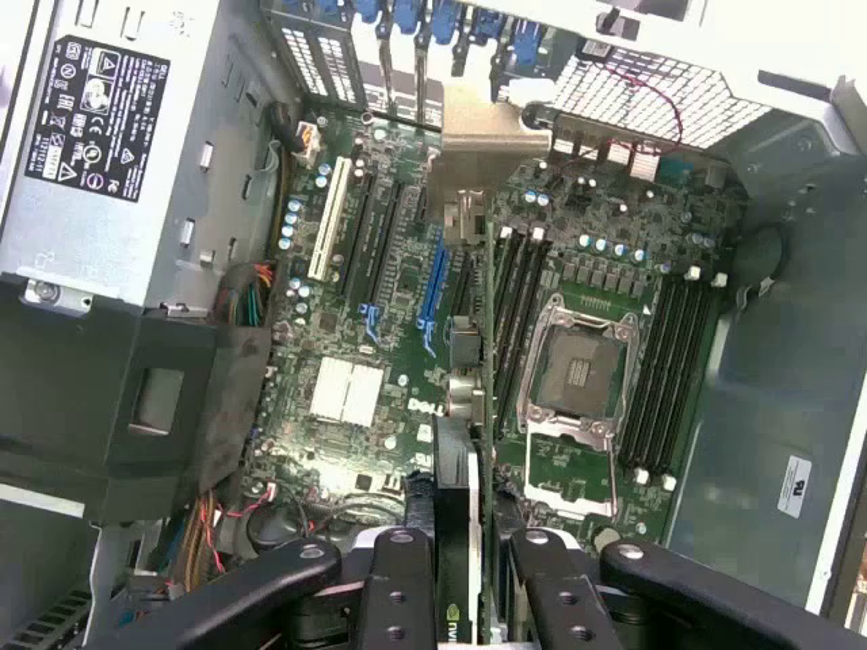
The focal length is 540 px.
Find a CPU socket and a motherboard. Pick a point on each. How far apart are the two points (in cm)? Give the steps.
CPU socket: pixel (579, 364), depth ≈ 38.3 cm
Motherboard: pixel (610, 257), depth ≈ 38.4 cm
Gap across the image ≈ 8.0 cm
Depth gap = 38.4 - 38.3 = 0.1 cm
Distance = √(gap across the image² + depth gap²) = √(8.0² + 0.1²) = 8.0 cm
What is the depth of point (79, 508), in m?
0.233
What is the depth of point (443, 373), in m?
0.382
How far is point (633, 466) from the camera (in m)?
0.385
